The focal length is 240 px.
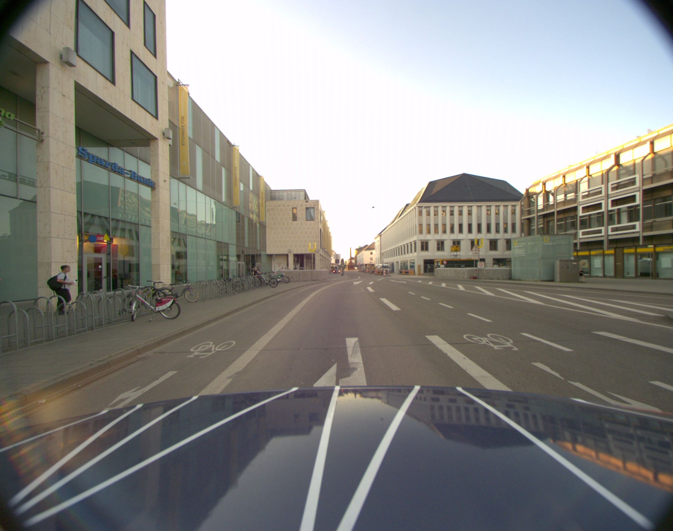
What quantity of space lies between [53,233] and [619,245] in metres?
40.4

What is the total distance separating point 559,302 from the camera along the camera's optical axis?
30.1 ft

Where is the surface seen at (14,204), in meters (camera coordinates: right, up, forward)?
(-13.65, 2.68, 9.99)

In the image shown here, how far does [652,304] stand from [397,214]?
2481 inches

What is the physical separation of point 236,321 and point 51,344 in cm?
394

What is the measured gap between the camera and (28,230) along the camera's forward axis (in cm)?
1046

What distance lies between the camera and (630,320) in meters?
6.06

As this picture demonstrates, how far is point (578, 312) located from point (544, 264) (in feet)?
55.4

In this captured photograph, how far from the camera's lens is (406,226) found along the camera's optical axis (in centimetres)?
5107

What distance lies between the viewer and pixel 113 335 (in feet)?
19.8

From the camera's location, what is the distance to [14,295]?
9980 mm

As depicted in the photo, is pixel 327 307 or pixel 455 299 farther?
pixel 455 299

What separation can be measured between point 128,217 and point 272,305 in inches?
503

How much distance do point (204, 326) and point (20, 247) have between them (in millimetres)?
10916

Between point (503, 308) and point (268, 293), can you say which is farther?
point (268, 293)

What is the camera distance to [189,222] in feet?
70.8

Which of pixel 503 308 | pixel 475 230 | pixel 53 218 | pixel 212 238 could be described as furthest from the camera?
pixel 475 230

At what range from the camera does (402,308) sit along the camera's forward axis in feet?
28.4

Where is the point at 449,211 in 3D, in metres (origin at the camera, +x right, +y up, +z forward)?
(20.40, 10.36, 43.25)

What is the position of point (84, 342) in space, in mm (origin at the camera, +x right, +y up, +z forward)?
(-5932, -1733, 5534)

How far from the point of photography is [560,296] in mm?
11301

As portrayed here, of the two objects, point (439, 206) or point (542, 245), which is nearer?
point (542, 245)

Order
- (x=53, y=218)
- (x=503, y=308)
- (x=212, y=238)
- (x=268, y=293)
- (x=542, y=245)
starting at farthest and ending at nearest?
(x=212, y=238) → (x=542, y=245) → (x=268, y=293) → (x=53, y=218) → (x=503, y=308)
